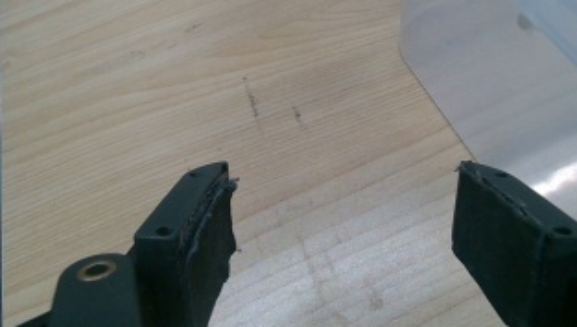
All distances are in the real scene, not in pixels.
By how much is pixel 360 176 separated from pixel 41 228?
0.555ft

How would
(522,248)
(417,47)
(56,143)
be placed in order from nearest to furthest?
(522,248) → (417,47) → (56,143)

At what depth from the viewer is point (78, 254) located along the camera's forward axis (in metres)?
0.204

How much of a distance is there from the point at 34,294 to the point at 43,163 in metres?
0.075

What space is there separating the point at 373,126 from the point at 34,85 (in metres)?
0.218

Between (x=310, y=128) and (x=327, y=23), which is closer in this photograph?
(x=310, y=128)

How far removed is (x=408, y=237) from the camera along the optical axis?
17.7 cm

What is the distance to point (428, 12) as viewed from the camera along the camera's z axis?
172mm

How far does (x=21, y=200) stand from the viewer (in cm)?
22.6

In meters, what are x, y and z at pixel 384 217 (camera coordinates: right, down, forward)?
(0.044, 0.025, 0.182)

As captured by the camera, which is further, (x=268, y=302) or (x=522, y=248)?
(x=268, y=302)

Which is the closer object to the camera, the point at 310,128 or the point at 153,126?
the point at 310,128

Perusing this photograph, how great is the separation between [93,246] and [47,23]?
0.179m

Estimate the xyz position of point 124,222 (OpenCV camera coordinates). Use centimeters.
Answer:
(-8.4, 3.0, 20.7)

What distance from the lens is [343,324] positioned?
0.166m

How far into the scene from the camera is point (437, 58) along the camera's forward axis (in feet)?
0.588

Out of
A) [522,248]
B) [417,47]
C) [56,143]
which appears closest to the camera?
[522,248]

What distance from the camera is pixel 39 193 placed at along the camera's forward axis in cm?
22.5

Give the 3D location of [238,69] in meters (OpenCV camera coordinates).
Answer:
(-0.029, -0.055, 0.237)

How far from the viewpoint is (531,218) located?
7.3 centimetres

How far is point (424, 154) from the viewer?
192 mm

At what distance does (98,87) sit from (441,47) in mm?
201

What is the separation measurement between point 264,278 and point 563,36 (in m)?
0.143
